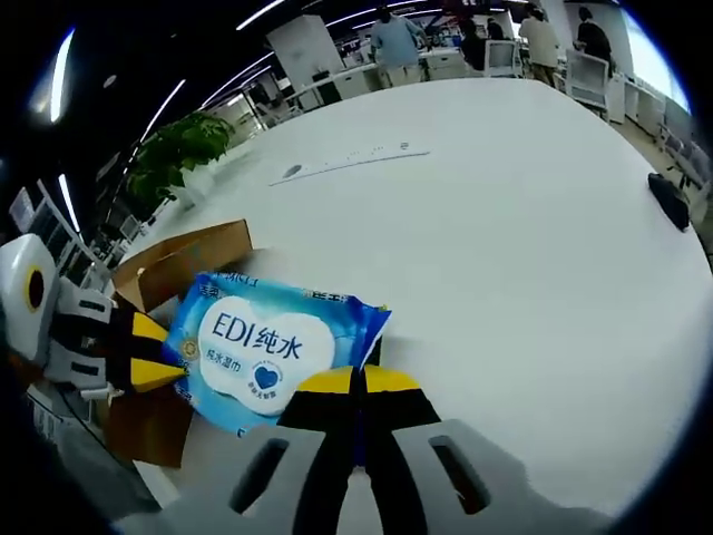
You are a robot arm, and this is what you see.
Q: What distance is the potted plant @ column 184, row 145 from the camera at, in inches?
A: 18.2 inches
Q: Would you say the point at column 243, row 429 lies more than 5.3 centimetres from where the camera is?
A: yep
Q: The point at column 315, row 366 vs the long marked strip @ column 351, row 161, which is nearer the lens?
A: the point at column 315, row 366
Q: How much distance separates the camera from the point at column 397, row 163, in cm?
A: 29.8 centimetres
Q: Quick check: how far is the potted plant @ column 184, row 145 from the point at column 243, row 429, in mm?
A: 699 millimetres
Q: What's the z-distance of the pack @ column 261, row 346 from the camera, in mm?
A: 135 millimetres
